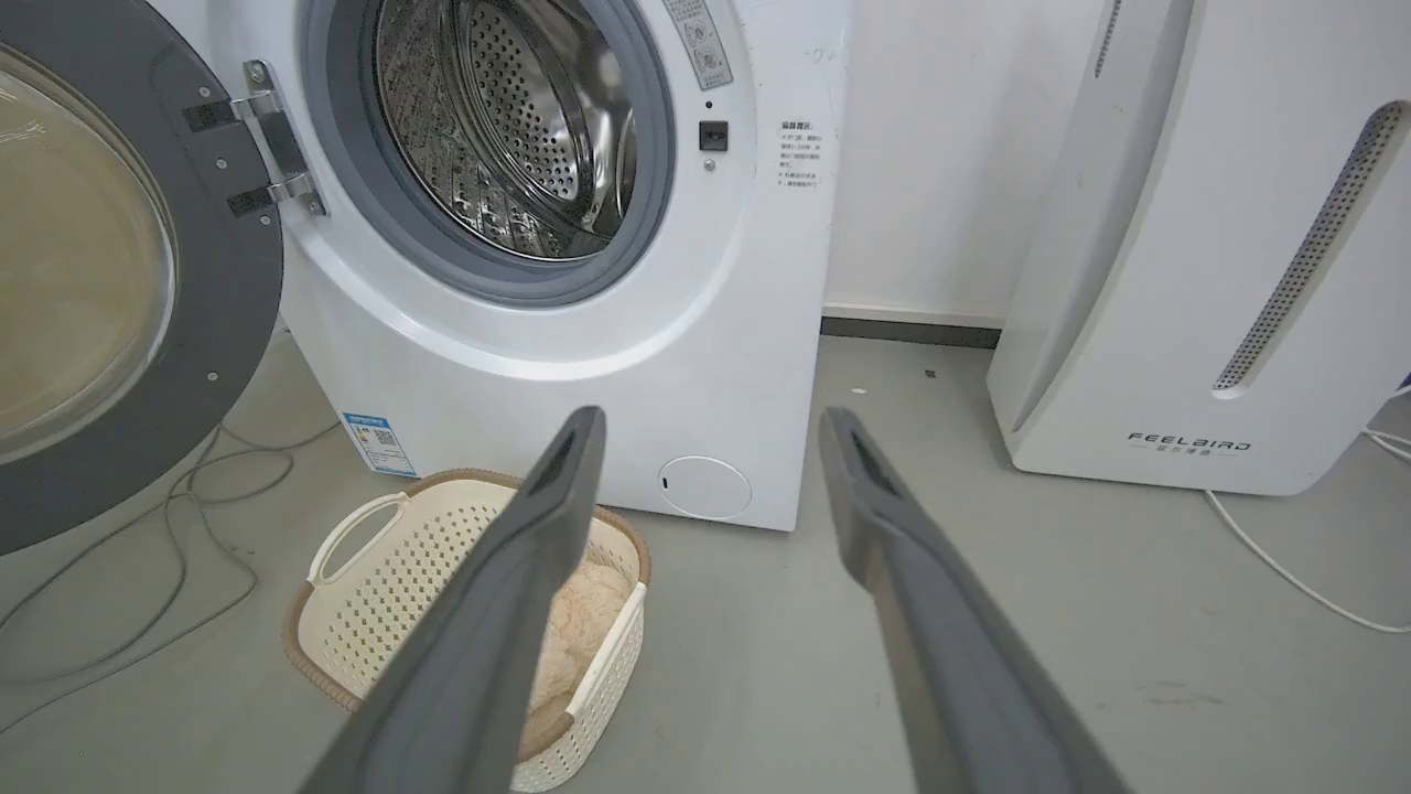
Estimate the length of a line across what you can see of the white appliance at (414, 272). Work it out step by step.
True span ≈ 57.0 cm
Edge pixels: (131, 272), (825, 272)
Apparent span = 825 − 131 = 694 px
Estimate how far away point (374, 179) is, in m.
0.527
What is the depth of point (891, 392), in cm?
93.5
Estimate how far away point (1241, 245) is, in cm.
50.1
